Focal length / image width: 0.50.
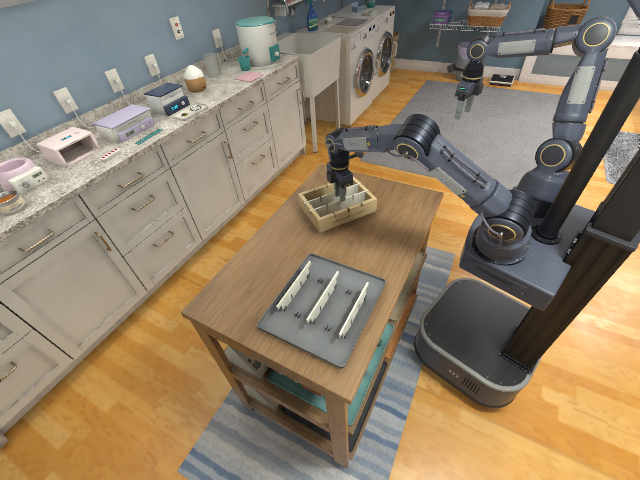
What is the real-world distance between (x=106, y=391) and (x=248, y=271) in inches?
46.34

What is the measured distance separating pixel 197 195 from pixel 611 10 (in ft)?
15.540

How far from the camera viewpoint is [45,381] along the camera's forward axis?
5.168 feet

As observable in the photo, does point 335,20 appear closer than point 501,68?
Yes

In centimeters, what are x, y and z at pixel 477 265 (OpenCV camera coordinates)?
(49.2, 8.0, 103.5)

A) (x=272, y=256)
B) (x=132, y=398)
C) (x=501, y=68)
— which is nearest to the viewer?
(x=272, y=256)

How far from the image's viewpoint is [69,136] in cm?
157.3

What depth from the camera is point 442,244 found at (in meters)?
2.219

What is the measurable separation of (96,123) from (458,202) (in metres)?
2.359

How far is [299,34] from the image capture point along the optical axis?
3054 mm

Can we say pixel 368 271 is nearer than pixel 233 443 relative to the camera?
Yes

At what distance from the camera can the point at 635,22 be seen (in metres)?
3.525

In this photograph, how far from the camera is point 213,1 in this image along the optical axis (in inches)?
92.41

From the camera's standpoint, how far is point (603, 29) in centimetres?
93.4

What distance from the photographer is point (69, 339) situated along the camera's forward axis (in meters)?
1.619

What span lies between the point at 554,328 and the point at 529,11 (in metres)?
4.065

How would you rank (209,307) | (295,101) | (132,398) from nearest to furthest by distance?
(209,307) < (132,398) < (295,101)

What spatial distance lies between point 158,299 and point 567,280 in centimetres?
205.1

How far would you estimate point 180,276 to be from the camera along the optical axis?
85.46 inches

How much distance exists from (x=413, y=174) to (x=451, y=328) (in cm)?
164.0

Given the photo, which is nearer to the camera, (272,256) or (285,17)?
(272,256)

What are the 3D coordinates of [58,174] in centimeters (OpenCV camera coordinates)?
(-119.5, -29.9, 151.6)

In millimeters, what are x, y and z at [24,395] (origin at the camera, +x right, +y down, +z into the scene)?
(-1346, 708, 1510)
